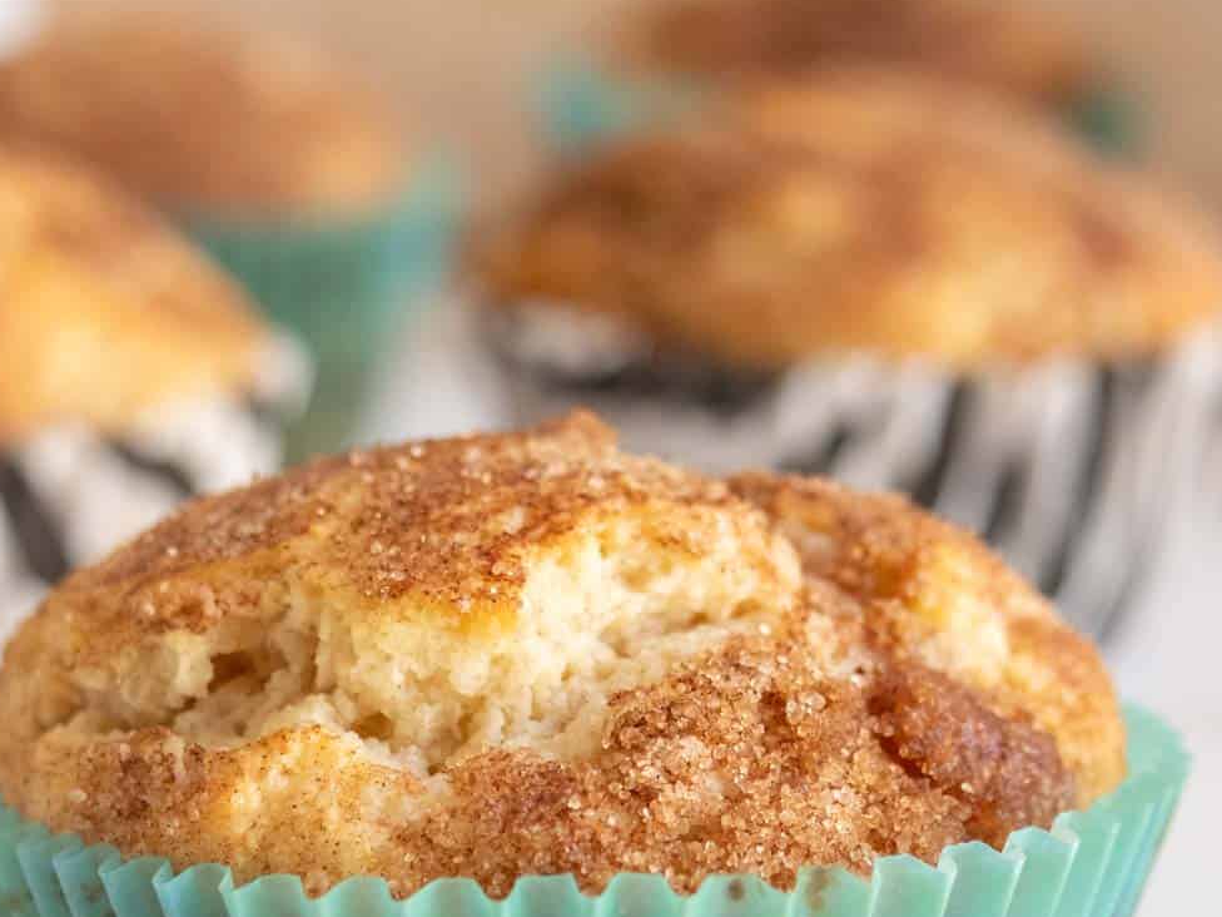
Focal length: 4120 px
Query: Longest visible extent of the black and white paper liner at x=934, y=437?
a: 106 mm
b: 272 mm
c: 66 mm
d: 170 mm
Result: c
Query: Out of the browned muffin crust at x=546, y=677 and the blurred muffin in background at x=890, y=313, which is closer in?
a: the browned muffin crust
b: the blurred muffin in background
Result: a
